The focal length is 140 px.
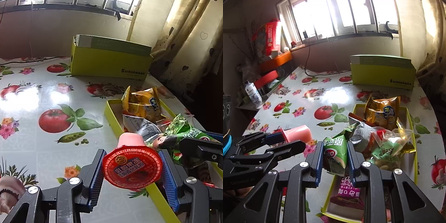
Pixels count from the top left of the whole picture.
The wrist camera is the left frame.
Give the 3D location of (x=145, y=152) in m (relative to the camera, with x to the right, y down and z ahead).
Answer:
(0.023, 0.029, 0.096)

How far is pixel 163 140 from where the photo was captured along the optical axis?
0.479ft

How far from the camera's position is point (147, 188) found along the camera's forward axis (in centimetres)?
19.6

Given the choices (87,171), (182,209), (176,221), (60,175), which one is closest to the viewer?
(182,209)

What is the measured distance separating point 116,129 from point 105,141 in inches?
1.25

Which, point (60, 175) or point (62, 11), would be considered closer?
point (60, 175)

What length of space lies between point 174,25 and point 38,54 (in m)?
0.701

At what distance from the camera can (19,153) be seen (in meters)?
0.200

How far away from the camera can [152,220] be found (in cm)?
15.9

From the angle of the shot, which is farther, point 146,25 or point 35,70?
point 146,25

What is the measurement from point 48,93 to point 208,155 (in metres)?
0.352

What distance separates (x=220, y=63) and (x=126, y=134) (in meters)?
1.053

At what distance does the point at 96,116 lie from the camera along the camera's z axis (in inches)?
12.32

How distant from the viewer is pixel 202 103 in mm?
932

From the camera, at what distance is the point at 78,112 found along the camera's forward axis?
31.0 cm

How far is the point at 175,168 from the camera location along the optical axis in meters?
0.084

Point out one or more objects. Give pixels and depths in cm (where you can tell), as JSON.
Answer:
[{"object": "pink jelly cup", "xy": [131, 167], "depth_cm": 9.9}, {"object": "yellow-green tray", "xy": [112, 117], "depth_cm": 27.7}, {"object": "black cable", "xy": [12, 62]}]

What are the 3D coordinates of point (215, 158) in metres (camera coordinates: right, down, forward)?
(0.090, 0.041, 0.097)
